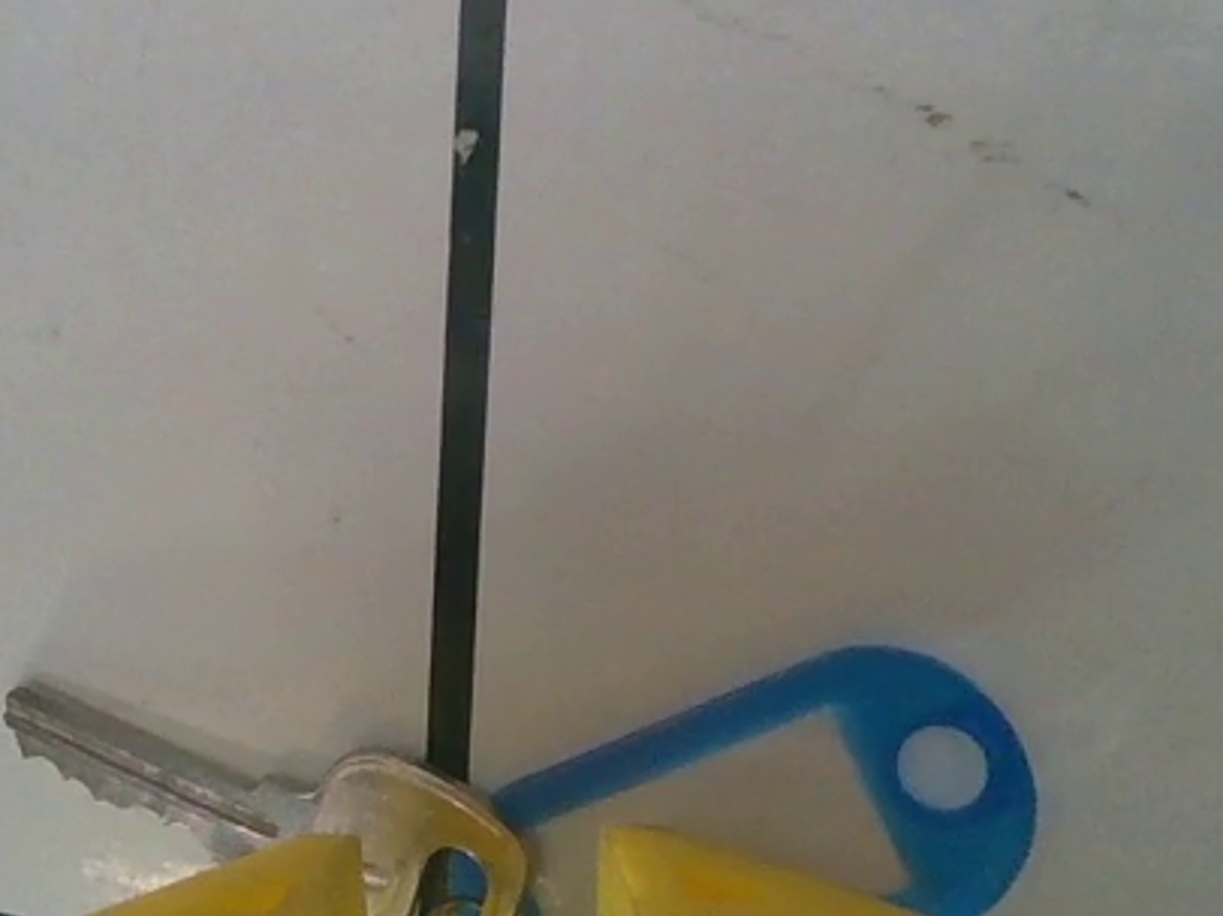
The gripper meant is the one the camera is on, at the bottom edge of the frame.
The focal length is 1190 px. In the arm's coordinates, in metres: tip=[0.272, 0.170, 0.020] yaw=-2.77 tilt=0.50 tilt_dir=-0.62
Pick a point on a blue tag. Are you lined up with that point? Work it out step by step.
Blue tag: at (817, 784)
Going straight down, the gripper lands at: (508, 850)
Offset right in the picture ≈ 0.025 m
Offset up in the picture ≈ 0.007 m
Picture right, in the arm's axes = (cos(yaw), sin(yaw)) = (cos(-2.77), sin(-2.77)) = (-0.932, -0.363)
Picture up, in the arm's axes = (-sin(yaw), cos(yaw)) = (0.363, -0.932)
Move = offset right × picture right + offset up × picture up = 0.025 × (-0.932, -0.363) + 0.007 × (0.363, -0.932) = (-0.021, -0.016) m
Target = tip + move = (0.272, 0.170) + (-0.021, -0.016) = (0.251, 0.154) m
Length of the move = √((-0.021)² + (-0.016)²) = 0.026 m
Lined up (within 0.02 m)? 0.026 ≥ 0.02, so no
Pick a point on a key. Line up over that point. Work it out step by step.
Key: at (248, 790)
Going straight down, the gripper lands at: (508, 850)
Offset right in the picture ≈ -0.025 m
Offset up in the picture ≈ 0.003 m
Picture right, in the arm's axes = (cos(yaw), sin(yaw)) = (cos(-2.77), sin(-2.77)) = (-0.932, -0.363)
Picture up, in the arm's axes = (-sin(yaw), cos(yaw)) = (0.363, -0.932)
Move = offset right × picture right + offset up × picture up = -0.025 × (-0.932, -0.363) + 0.003 × (0.363, -0.932) = (0.024, 0.006) m
Target = tip + move = (0.272, 0.170) + (0.024, 0.006) = (0.296, 0.176) m
Length of the move = √(0.024² + 0.006²) = 0.025 m
Lined up before moving (within 0.02 m)? 0.025 ≥ 0.02, so no
